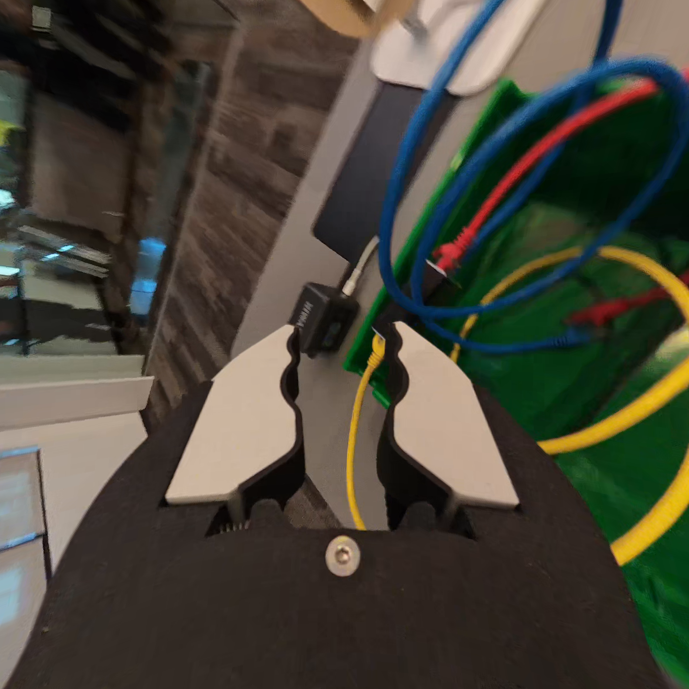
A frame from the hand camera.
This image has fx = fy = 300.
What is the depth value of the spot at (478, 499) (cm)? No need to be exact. about 6 centimetres
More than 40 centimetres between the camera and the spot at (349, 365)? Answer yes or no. no
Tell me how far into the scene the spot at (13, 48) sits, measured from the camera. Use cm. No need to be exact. about 267 centimetres
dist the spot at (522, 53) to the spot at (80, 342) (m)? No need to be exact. about 4.32 metres
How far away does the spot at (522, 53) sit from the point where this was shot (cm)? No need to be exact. about 26 centimetres
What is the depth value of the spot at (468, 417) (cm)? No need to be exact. about 8 centimetres
